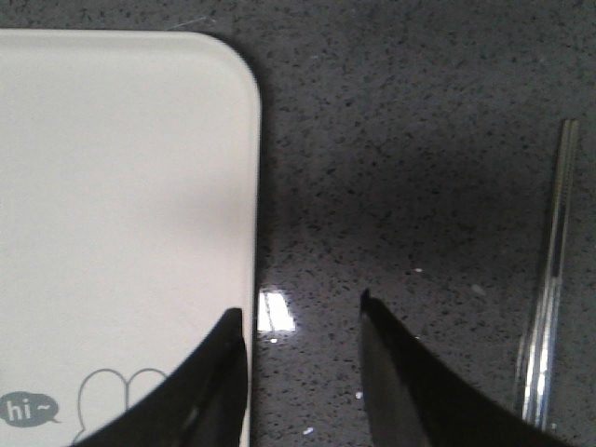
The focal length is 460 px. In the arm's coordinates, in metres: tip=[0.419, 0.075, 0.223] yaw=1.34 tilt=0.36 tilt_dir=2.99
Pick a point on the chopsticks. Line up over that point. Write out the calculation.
Chopsticks: at (550, 278)
Going straight down, the gripper lands at: (312, 276)
Gap right in the picture ~ 0.115 m
Gap up in the picture ~ -0.004 m
Picture right, in the arm's axes = (cos(yaw), sin(yaw)) = (cos(1.34), sin(1.34)) = (0.229, 0.973)
Picture up, in the arm's axes = (-sin(yaw), cos(yaw)) = (-0.973, 0.229)
Move = gap right * picture right + gap up * picture up = 0.115 * (0.229, 0.973) + (-0.004) * (-0.973, 0.229) = (0.030, 0.111) m
New position = tip + move = (0.419, 0.075) + (0.030, 0.111) = (0.449, 0.186) m
Distance to move = sqrt(0.030**2 + 0.111**2) = 0.115 m
Lined up before moving (within 0.02 m)? 0.115 >= 0.02, so no
